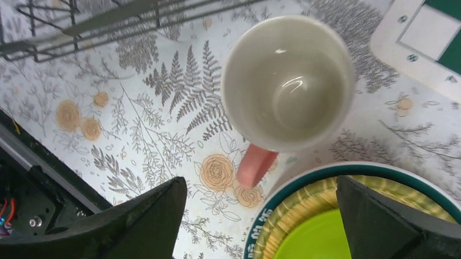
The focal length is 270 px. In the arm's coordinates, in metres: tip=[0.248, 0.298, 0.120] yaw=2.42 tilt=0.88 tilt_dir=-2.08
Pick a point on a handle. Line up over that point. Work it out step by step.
Handle: pixel (258, 158)
Spot straight below the gripper: (292, 165)
Gap right in the picture ≈ -0.010 m
Gap up in the picture ≈ 0.011 m
Picture right, in the arm's axes = (cos(yaw), sin(yaw)) = (cos(2.42), sin(2.42)) = (-0.751, 0.661)
Picture up, in the arm's axes = (-sin(yaw), cos(yaw)) = (-0.661, -0.751)
Move = gap right * picture right + gap up * picture up = -0.010 * (-0.751, 0.661) + 0.011 * (-0.661, -0.751) = (0.000, -0.015) m
Target = tip + move = (0.248, 0.298) + (0.000, -0.015) = (0.248, 0.283) m
Distance to move = sqrt(0.000^2 + (-0.015)^2) = 0.015 m
Lined up before moving (within 0.02 m)? 0.015 < 0.02, so yes
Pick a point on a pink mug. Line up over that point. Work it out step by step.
Pink mug: pixel (289, 75)
Spot straight below the gripper: (292, 165)
Gap right in the picture ≈ 0.002 m
Gap up in the picture ≈ 0.081 m
Picture right, in the arm's axes = (cos(yaw), sin(yaw)) = (cos(2.42), sin(2.42)) = (-0.751, 0.661)
Picture up, in the arm's axes = (-sin(yaw), cos(yaw)) = (-0.661, -0.751)
Move = gap right * picture right + gap up * picture up = 0.002 * (-0.751, 0.661) + 0.081 * (-0.661, -0.751) = (-0.055, -0.060) m
Target = tip + move = (0.248, 0.298) + (-0.055, -0.060) = (0.193, 0.238) m
Distance to move = sqrt((-0.055)^2 + (-0.060)^2) = 0.081 m
Lined up before moving (within 0.02 m)? 0.081 >= 0.02, so no
